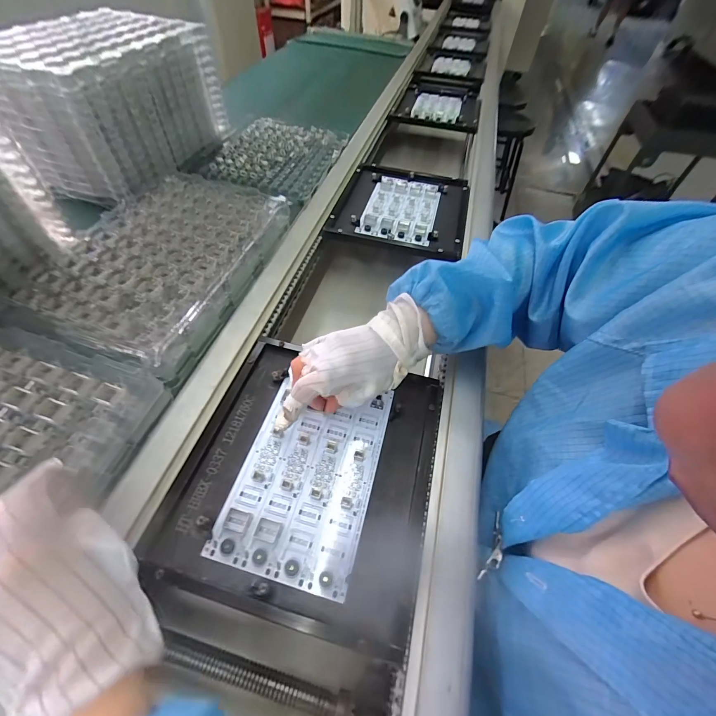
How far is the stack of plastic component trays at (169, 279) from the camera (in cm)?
45.5
